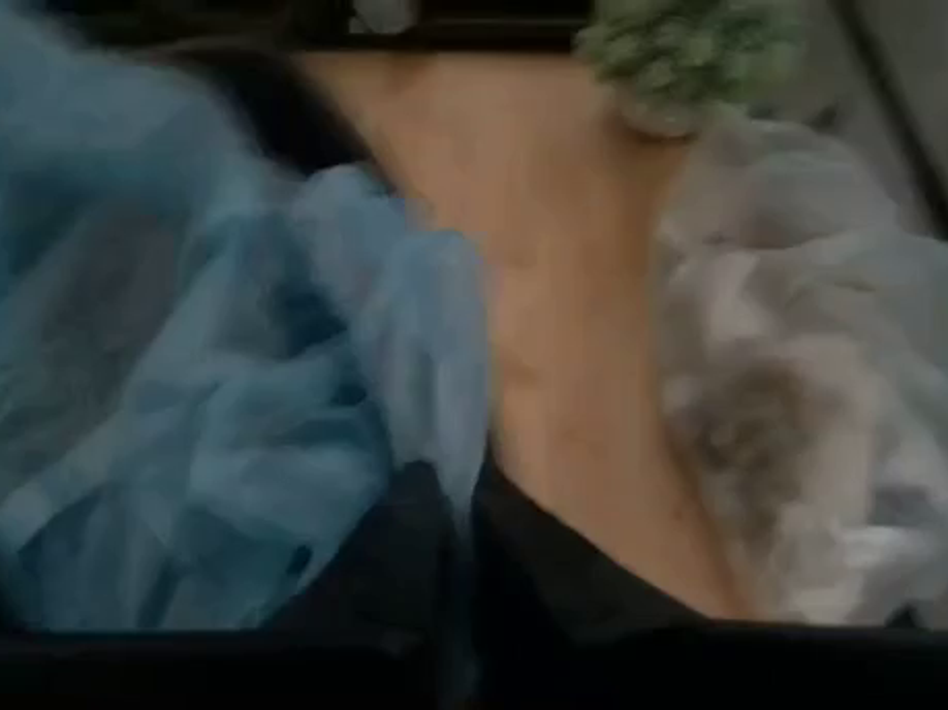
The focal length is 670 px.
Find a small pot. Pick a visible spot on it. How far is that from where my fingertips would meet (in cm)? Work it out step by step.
Where the fingertips would meet: pixel (445, 486), depth ≈ 10.9 cm
Small pot: pixel (672, 50), depth ≈ 44.7 cm
Forward = object depth - fingertip depth = 44.7 - 10.9 = 33.8 cm
Right of the fingertips ≈ 18.7 cm
Down from the fingertips ≈ -23.7 cm
Total distance = √(forward² + right² + down²) = √(33.8² + 18.7² + (-23.7)²) = 45.3 cm
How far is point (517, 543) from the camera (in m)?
0.073
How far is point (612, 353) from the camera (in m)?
0.444
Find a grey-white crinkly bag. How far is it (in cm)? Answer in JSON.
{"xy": [804, 413], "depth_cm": 34.4}
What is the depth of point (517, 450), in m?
0.414
